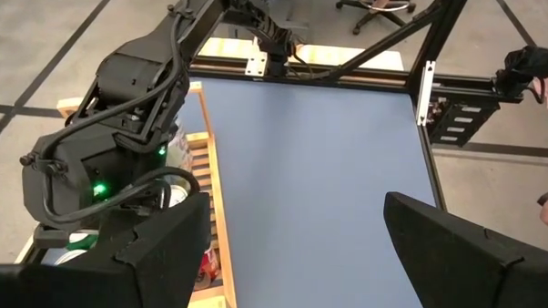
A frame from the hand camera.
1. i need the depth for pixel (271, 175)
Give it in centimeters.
63.0 centimeters
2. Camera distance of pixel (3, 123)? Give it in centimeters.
187.3 centimeters
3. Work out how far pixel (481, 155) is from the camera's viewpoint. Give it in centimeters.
170.5 centimeters
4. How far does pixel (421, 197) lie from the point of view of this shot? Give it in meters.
0.600 meters
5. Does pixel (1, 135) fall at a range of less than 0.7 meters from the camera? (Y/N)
N
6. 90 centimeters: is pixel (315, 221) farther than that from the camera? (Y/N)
N
